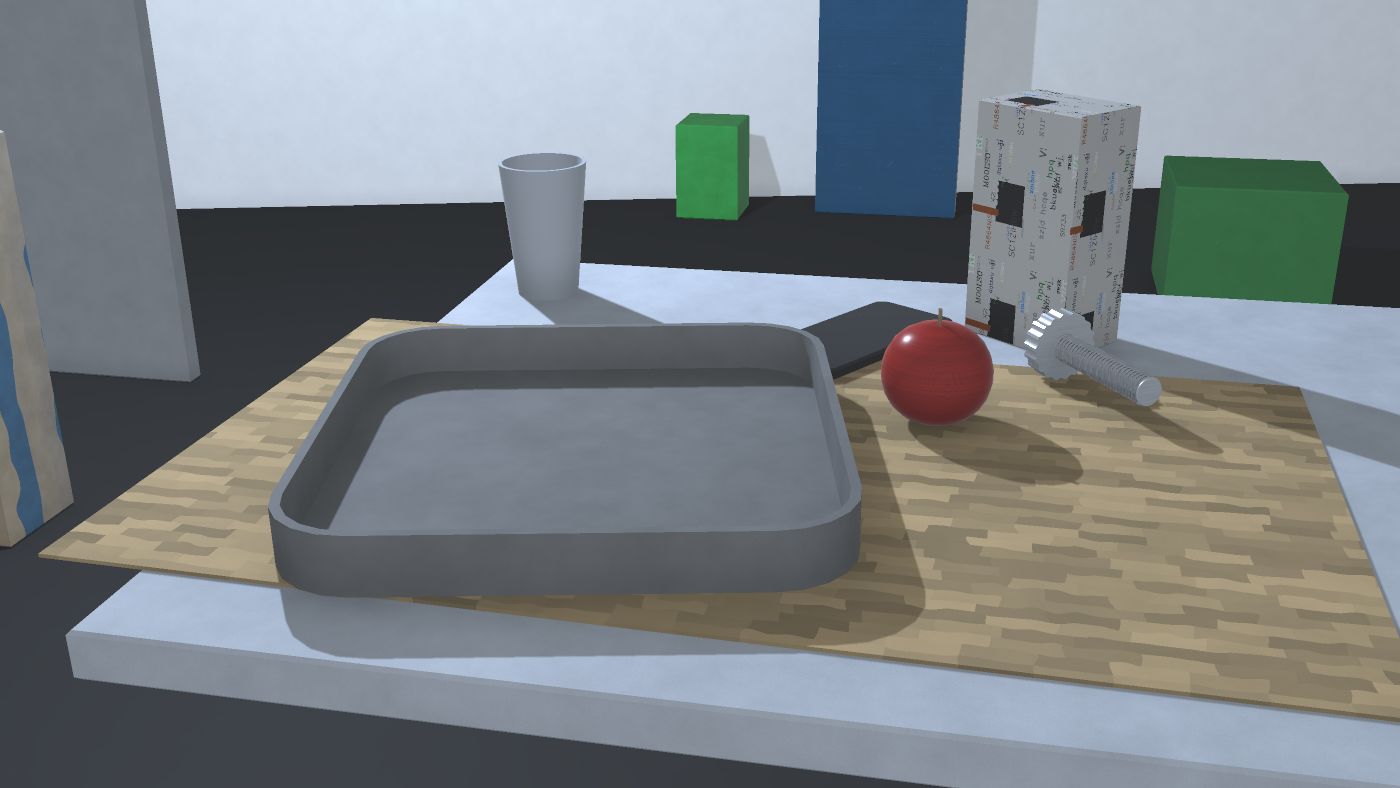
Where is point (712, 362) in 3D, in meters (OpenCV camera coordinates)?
(0.009, -0.022, 1.002)

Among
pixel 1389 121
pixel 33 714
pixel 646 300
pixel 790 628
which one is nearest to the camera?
pixel 790 628

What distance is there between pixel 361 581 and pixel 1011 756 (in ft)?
1.062

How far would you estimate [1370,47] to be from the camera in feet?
14.160

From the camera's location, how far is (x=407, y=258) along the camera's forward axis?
3781mm

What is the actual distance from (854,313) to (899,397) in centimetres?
21.4

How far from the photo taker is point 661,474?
2.756 feet

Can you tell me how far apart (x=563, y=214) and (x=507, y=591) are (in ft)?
1.599

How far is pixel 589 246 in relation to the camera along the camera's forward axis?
387.5cm

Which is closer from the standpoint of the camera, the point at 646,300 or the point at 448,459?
the point at 448,459

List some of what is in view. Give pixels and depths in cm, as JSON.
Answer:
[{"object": "bolt", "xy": [1075, 351], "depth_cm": 95.4}, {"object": "cup", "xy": [545, 221], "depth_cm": 113.5}]

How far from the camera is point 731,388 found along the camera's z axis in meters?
0.967

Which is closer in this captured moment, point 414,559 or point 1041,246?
point 414,559

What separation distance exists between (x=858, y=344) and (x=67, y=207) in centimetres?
230.8

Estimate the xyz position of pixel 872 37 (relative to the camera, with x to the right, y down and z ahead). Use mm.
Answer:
(479, -989, 3973)

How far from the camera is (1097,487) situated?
0.826 metres

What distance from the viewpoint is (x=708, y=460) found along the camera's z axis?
0.858m

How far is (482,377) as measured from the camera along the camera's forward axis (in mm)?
990
